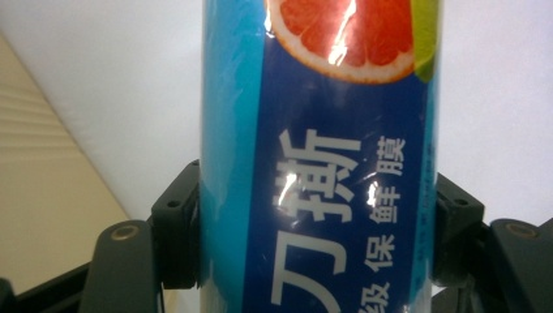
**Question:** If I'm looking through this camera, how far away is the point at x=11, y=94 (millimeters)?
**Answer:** Its depth is about 177 mm.

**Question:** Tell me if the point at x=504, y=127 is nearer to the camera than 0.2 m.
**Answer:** nope

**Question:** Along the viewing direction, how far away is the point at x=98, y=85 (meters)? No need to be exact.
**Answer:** It's 0.22 m away.

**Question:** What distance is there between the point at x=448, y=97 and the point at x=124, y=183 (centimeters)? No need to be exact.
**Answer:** Somewhere around 30 cm.

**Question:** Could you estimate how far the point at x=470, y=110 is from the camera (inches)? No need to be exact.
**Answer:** The depth is 10 in.

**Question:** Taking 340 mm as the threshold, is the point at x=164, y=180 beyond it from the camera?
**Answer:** nope

